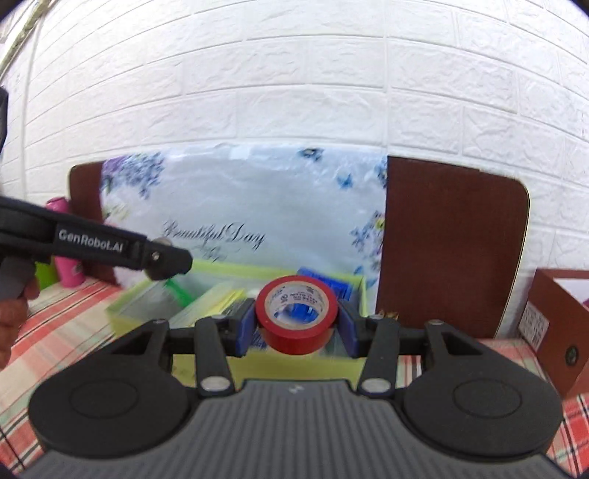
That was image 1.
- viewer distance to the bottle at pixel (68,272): 44.4cm
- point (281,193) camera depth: 34.3cm
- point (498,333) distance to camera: 32.2cm
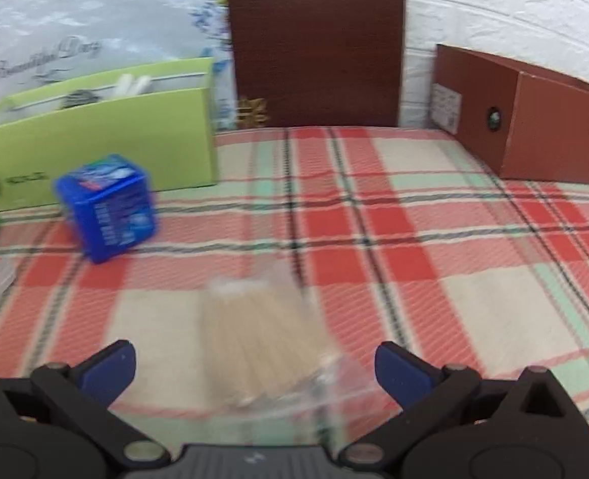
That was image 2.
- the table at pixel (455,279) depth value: 23.1cm
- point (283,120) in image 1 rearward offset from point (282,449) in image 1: 30.2cm
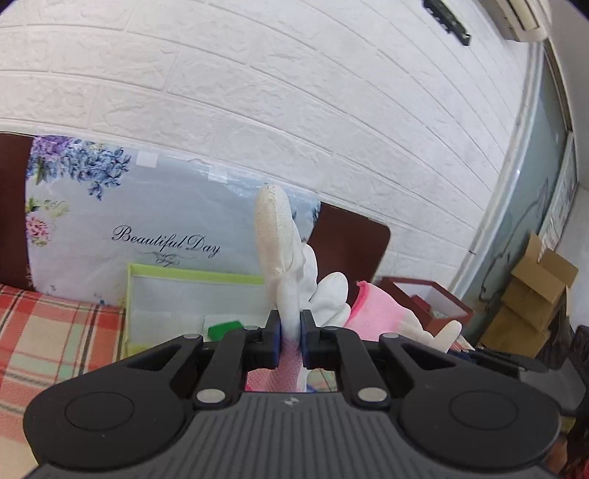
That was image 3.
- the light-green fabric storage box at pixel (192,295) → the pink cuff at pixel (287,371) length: 33.9cm
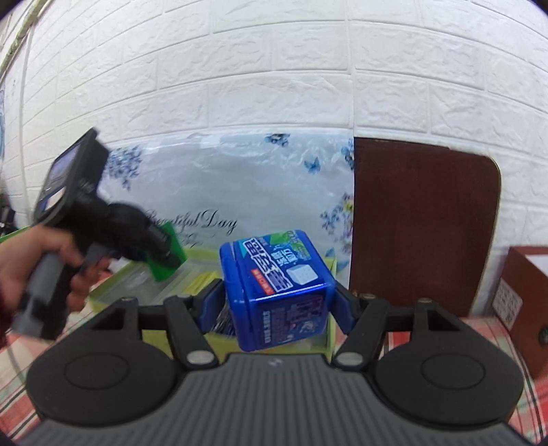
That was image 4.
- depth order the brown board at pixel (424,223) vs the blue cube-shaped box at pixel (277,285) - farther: the brown board
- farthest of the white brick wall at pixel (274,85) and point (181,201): point (181,201)
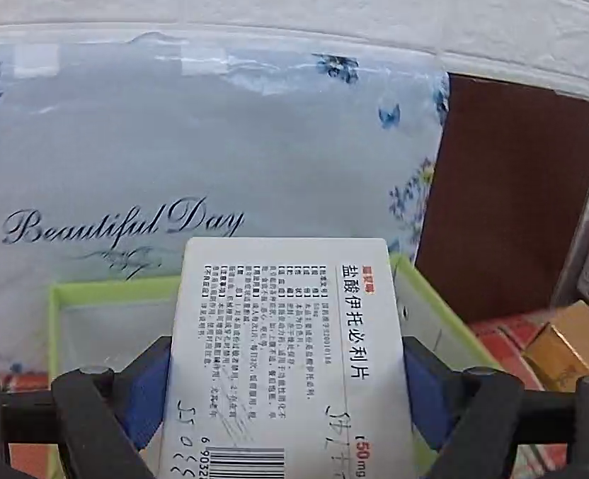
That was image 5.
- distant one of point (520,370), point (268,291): point (520,370)
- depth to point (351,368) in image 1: 19.8cm
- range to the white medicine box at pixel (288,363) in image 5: 13.2cm
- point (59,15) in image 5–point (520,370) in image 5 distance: 47.1cm
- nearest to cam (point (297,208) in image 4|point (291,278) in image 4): point (291,278) in image 4
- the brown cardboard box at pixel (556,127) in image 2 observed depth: 30.2cm
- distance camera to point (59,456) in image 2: 4.5cm
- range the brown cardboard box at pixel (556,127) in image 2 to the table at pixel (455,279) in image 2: 22.6cm
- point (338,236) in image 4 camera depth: 31.5cm
